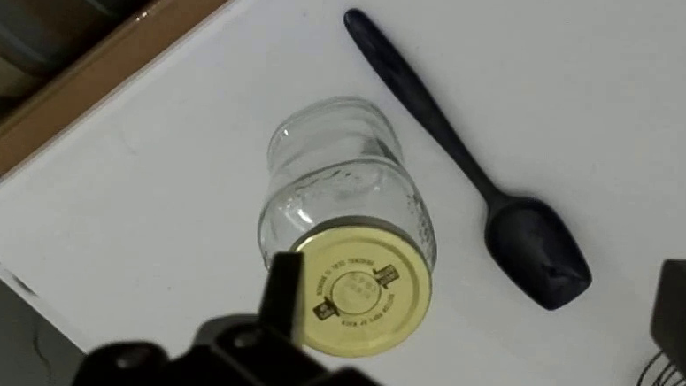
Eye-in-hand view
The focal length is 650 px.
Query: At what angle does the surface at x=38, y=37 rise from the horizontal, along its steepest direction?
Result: 32°
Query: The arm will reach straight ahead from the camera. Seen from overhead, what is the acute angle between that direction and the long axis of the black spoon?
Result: 41°
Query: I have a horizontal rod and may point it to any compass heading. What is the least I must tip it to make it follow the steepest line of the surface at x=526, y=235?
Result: 26°
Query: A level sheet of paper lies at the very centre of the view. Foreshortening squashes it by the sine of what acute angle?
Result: 65°
